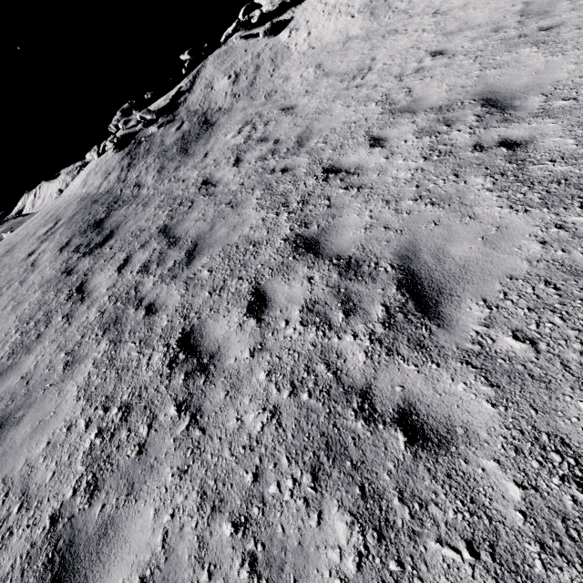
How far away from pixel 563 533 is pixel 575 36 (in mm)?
7680

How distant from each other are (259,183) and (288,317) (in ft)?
14.2

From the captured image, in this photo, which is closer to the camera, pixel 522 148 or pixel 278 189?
pixel 522 148

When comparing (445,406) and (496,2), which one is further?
(496,2)

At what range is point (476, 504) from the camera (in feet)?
5.84

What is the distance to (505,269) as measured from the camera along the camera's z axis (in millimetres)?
2787

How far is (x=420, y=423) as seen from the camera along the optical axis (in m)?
2.19

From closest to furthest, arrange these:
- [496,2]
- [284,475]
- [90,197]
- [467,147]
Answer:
[284,475] → [467,147] → [496,2] → [90,197]

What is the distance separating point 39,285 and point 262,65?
13.5m

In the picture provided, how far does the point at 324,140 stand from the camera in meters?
6.76

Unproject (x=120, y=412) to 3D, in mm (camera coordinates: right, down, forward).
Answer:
(-1983, 1402, 3385)

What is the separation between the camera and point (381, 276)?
3334 mm

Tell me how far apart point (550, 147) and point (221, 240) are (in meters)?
4.99

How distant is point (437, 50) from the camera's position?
24.7 feet

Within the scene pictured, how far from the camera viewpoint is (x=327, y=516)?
2.01 meters

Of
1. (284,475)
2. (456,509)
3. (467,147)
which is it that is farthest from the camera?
(467,147)

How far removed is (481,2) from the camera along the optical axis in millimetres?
8328

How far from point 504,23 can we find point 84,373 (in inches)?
443

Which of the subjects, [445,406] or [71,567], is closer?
[445,406]

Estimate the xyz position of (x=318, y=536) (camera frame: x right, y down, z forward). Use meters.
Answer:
(0.18, 1.65, 1.95)

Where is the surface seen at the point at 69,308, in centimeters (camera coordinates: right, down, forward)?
(-441, 34, 580)

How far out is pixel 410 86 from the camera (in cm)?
675

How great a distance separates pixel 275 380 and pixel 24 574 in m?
2.67
